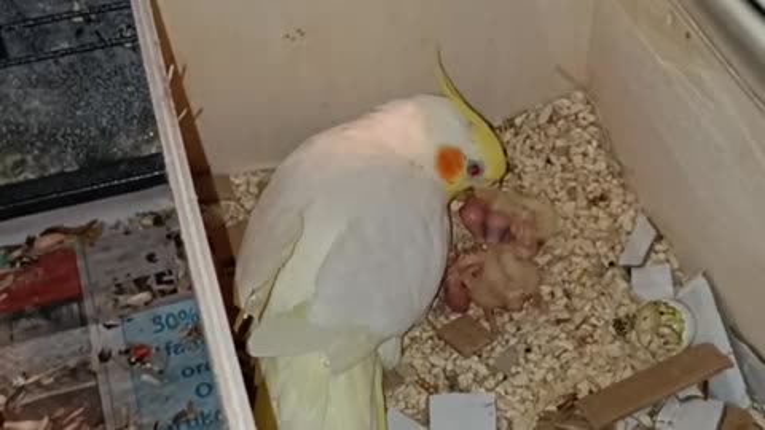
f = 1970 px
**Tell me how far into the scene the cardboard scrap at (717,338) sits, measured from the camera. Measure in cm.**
79.7 centimeters.

